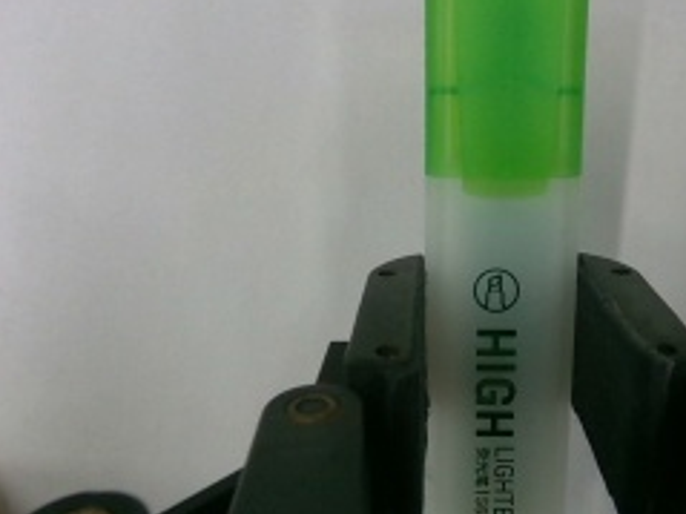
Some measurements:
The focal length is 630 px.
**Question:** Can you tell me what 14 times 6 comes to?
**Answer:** Eighty-four

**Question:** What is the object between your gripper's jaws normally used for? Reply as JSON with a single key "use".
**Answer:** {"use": "marking or highlighting text"}

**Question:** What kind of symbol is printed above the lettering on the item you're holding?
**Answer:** A pen tip inside a circle

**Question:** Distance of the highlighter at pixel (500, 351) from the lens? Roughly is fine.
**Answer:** 9 cm

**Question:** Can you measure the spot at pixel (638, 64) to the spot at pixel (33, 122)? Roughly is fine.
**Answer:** 16 cm

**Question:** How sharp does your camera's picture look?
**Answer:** The picture is a little soft and grainy, though the larger lettering is still readable.

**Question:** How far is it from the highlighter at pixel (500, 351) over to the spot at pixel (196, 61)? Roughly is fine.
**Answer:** 12 cm

